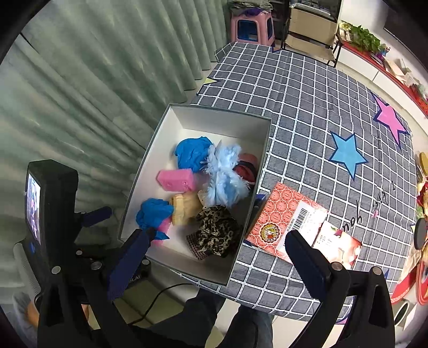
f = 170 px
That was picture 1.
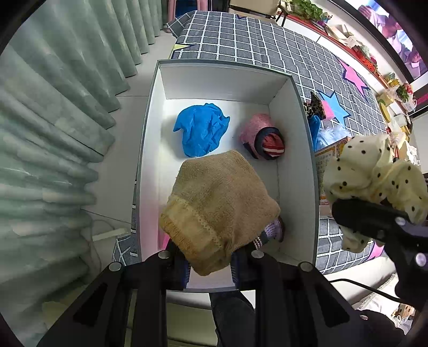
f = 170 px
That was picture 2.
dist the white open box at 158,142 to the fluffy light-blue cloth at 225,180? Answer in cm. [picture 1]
about 15.1 centimeters
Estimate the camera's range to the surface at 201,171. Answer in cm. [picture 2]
about 9.4 centimeters
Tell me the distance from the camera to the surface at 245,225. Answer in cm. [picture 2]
about 8.6 centimeters
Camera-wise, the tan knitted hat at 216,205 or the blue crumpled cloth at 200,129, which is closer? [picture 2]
the tan knitted hat
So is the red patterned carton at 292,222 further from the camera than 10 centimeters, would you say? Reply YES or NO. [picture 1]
YES
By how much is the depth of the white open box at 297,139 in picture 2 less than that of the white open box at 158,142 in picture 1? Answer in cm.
9.7 centimeters
